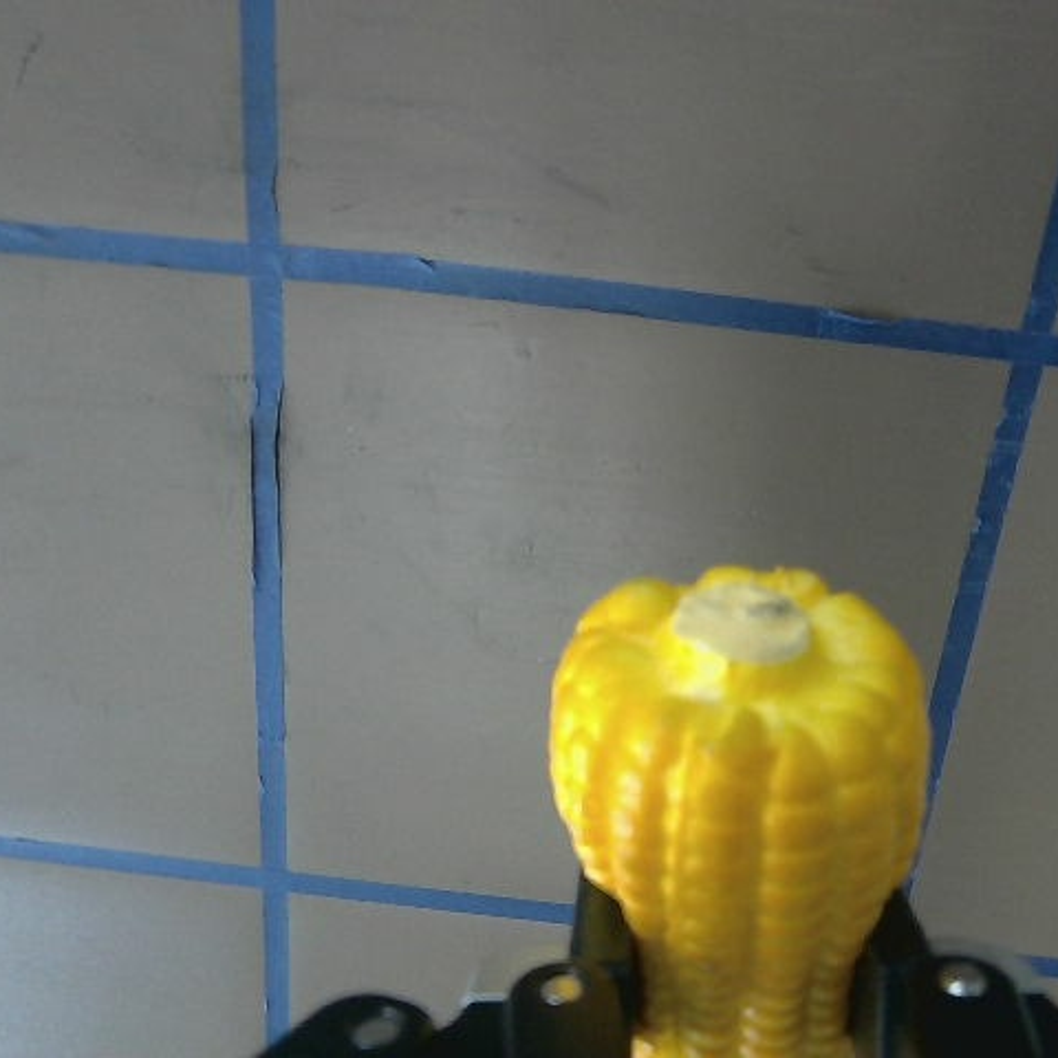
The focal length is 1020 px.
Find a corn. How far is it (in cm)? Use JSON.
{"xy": [739, 721], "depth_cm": 11.1}
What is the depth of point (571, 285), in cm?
31.5
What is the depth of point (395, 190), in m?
0.308
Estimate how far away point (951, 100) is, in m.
0.294
